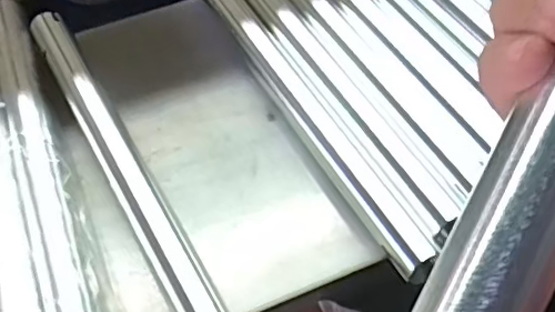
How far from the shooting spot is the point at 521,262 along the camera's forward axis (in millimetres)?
156

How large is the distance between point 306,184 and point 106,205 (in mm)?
135

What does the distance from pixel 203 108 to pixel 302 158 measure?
9.3 centimetres

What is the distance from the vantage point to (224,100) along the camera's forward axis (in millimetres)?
486

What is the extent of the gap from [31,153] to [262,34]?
188 mm

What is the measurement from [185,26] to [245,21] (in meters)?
0.062

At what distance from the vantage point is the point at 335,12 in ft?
1.649

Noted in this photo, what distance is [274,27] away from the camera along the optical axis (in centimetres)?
49.8

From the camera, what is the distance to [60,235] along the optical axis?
0.398 m

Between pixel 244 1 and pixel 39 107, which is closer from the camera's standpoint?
pixel 39 107

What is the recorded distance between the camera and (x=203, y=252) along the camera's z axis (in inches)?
15.94

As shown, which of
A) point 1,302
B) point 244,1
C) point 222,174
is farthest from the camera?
point 244,1

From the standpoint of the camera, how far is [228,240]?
40.9 centimetres

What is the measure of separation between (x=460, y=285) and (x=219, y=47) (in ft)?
1.345

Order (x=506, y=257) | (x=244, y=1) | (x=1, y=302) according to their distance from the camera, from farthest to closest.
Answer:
(x=244, y=1) > (x=1, y=302) > (x=506, y=257)

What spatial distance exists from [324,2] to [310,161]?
146mm

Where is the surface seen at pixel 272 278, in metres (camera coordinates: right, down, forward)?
(-0.003, 0.076, 0.391)

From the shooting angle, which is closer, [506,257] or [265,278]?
[506,257]

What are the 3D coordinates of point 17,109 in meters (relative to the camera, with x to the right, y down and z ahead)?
(-0.184, -0.032, 0.461)

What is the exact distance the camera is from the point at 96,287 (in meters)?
0.383

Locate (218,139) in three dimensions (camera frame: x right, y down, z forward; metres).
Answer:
(-0.043, -0.012, 0.464)

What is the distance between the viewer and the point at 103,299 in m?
0.375
